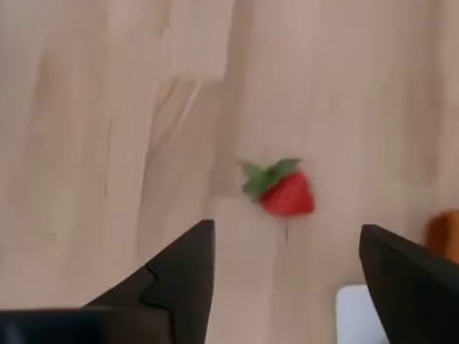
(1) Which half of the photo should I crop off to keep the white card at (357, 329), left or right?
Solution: left
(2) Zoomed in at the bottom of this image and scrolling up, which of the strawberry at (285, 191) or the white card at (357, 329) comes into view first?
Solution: the white card
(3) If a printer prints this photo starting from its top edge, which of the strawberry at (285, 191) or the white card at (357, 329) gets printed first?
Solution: the strawberry
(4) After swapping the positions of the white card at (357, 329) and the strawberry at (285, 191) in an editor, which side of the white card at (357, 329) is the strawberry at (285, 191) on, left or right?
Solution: right
